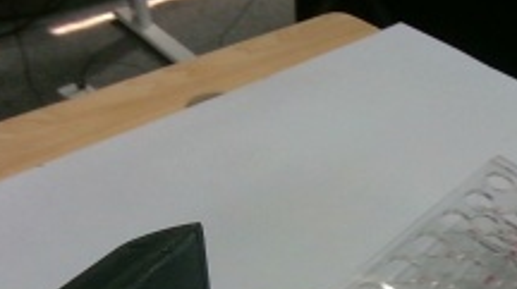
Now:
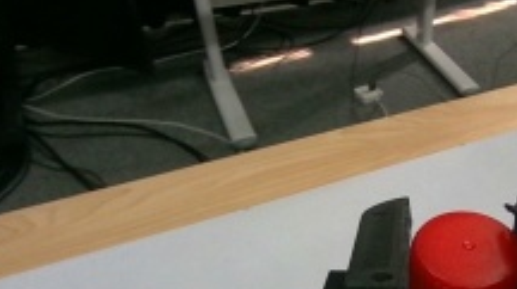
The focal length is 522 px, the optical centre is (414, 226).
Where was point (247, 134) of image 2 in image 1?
out of view
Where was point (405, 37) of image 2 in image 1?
[120, 21]
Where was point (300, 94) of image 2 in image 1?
out of view
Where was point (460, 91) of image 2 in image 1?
hidden
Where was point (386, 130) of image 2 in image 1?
out of view
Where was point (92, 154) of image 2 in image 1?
out of view
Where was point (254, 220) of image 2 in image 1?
out of view
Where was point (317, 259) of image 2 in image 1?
out of view
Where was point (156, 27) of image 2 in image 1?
out of view
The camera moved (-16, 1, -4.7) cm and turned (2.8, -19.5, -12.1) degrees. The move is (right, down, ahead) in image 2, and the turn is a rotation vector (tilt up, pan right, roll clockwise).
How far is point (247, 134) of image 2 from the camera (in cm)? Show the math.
In image 1: out of view, so can't triangulate
Depth ≈ 147.0 cm
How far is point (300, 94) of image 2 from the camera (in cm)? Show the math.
In image 1: out of view, so can't triangulate
Depth ≈ 167.4 cm
